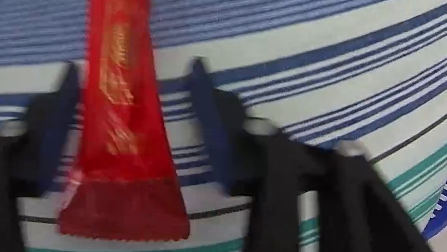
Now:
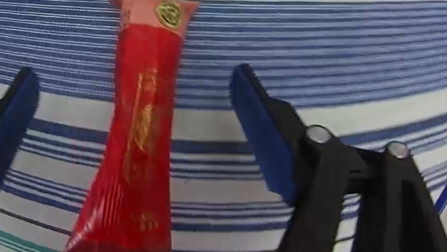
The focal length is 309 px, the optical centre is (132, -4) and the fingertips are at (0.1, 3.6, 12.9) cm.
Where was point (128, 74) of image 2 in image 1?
[99, 7]
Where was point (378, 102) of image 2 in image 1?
[357, 10]
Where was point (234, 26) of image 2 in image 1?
out of view
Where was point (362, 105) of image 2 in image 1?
[342, 15]
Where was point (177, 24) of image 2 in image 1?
out of view
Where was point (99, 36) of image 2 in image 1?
[76, 5]
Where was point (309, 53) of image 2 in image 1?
out of view
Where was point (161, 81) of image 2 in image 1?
[134, 10]
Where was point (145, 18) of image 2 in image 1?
out of view
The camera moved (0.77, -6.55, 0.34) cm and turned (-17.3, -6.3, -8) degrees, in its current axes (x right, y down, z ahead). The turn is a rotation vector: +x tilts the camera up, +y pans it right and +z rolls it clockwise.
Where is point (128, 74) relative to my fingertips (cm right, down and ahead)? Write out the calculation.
Same point in image 1: (99, 7)
Lens distortion: small
Corrected for the turn = (99, 7) rotated by (17.3, 6.3, 8) degrees = (138, -90)
Disparity in y = -90 - 74 = -164 px
Pixels from centre = -90 - (-4) = -86 px
Depth = (focal length * move down - pixels from centre * move ahead) / disparity = (309 * (-6.55) - (-86) * 0.34) / (-164) = (-2023.95 - (-29.24)) / (-164) = -1994.71 / (-164) = 12.2 cm
Right of the camera = (x - centre x) * depth / focal length = (128 - 132) * 12.2 / 309 = -0.2 cm
Down from the camera = (y - centre y) * depth / focal length = (74 - (-4)) * 12.2 / 309 = 3.1 cm
Offset = (right, down, depth) - fingertips = (-0.2, 3.1, 12.2) - (0.1, 3.6, 12.9) = (-0.3, -0.5, -0.7) cm
Between the fingers? yes
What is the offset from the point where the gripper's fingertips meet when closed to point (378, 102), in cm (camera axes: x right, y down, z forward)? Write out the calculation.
Same point in image 1: (357, 10)
Lens distortion: too large to triangulate
Depth ~ 11.1 cm
Right of the camera ~ 12.4 cm
Down from the camera ~ 5.3 cm
Offset = (right, down, depth) - fingertips = (12.4, 5.3, 11.1) - (0.1, 3.6, 12.9) = (12.3, 1.7, -1.8) cm
Between the fingers? no
